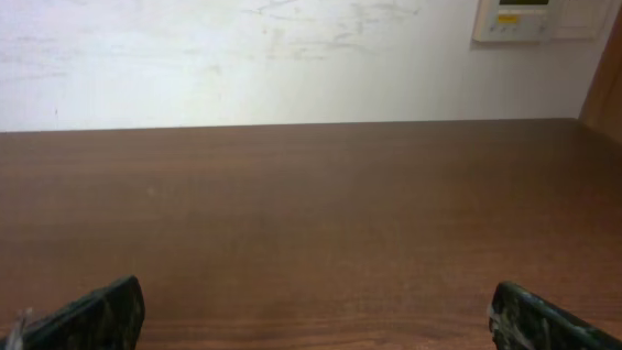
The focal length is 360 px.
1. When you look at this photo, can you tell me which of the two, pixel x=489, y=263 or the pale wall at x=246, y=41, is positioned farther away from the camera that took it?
The pale wall at x=246, y=41.
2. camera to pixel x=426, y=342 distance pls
26.9 centimeters.
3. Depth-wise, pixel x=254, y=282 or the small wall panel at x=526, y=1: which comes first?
Pixel x=254, y=282.
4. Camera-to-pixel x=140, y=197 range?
43.7 centimeters.
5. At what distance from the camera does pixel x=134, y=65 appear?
55.9 centimeters.
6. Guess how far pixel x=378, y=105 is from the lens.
62.2 centimeters.
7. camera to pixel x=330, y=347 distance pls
26.7 centimeters.
